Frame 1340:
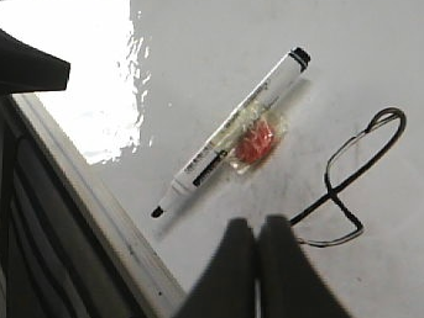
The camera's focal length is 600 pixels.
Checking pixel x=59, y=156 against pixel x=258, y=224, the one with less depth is pixel x=258, y=224.
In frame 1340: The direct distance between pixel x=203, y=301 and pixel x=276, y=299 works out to 10 mm.
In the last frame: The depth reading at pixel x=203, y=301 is 84 mm.
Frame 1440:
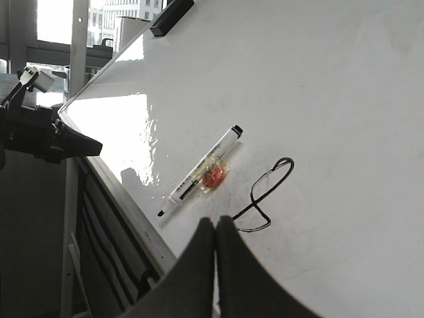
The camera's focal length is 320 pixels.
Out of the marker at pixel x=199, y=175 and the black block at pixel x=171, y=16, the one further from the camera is the black block.
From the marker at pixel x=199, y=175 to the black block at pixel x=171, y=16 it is 586 mm.
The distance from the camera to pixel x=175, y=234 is 368 mm.
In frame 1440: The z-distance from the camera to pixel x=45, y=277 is 1063 mm.
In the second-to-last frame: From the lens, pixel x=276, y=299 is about 84 mm away.
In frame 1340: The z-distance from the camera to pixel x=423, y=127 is 316 mm.
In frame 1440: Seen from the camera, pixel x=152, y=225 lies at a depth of 401 mm.
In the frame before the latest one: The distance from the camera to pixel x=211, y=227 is 374 mm.
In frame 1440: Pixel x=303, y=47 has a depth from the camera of 454 mm.
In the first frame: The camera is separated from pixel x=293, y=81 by 379 mm.
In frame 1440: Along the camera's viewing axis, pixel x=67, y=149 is 459 mm out.
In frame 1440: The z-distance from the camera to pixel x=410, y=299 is 213 mm.
